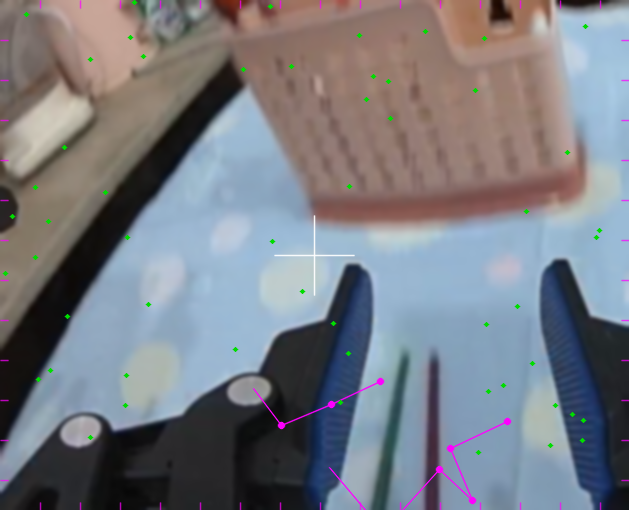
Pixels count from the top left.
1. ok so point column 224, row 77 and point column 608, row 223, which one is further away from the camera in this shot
Point column 224, row 77
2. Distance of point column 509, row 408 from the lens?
243 mm
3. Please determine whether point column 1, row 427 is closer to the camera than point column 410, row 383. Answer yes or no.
No
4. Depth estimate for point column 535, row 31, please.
249 mm
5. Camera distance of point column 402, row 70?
283 mm
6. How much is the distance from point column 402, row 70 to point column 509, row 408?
176 mm
